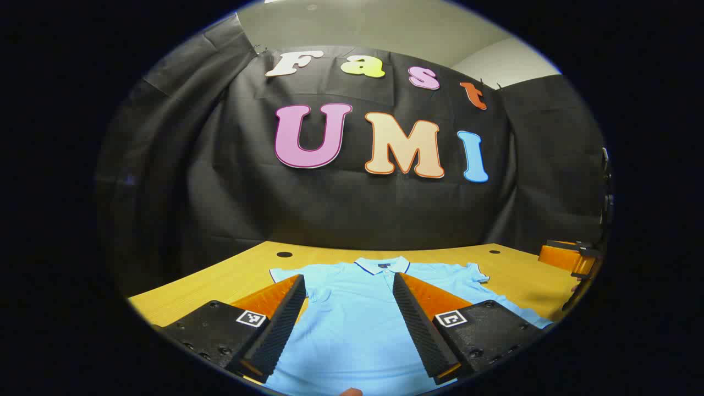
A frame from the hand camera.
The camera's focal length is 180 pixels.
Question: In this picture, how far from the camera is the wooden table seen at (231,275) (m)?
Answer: It's about 0.329m away.

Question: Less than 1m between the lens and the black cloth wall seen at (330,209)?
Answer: Yes

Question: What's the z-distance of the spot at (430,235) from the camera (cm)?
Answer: It's roughly 65.0cm from the lens.

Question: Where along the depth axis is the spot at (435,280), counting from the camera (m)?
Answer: It's roughly 0.359m from the lens.

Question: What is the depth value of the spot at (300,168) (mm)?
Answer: That's 614mm.

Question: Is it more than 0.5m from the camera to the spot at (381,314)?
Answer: No

